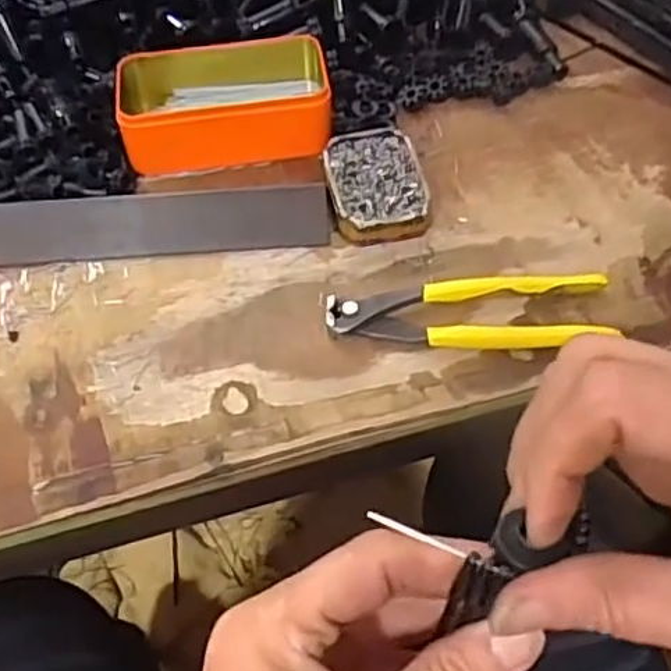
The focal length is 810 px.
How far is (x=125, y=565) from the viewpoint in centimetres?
111.8

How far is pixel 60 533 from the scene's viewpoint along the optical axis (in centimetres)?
41.3

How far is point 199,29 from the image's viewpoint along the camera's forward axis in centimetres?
60.6

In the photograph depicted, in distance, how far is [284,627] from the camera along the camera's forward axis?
0.708ft

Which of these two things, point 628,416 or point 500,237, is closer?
point 628,416

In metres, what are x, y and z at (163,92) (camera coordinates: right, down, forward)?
(-0.125, -0.176, 0.590)

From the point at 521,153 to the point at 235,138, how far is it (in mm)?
196

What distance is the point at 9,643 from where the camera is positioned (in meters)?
0.422

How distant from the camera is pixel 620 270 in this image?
1.615 ft

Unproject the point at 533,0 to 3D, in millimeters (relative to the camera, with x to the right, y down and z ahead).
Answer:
(158, -267, 652)

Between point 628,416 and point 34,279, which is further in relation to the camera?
point 34,279

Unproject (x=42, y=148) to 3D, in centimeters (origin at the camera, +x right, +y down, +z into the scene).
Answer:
(-19.9, -12.7, 55.1)

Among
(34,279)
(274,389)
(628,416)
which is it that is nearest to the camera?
(628,416)

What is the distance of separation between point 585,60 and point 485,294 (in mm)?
251

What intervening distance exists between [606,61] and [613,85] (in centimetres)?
3.3

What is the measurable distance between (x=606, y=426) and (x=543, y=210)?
1.175ft

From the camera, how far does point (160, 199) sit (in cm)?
51.4

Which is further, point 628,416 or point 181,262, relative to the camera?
point 181,262

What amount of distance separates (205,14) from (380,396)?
0.344 meters

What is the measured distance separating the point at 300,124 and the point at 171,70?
0.110 m

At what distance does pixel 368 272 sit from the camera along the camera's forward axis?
505 mm

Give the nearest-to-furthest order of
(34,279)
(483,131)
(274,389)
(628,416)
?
(628,416) < (274,389) < (34,279) < (483,131)

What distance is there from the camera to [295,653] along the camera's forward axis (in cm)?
21.3
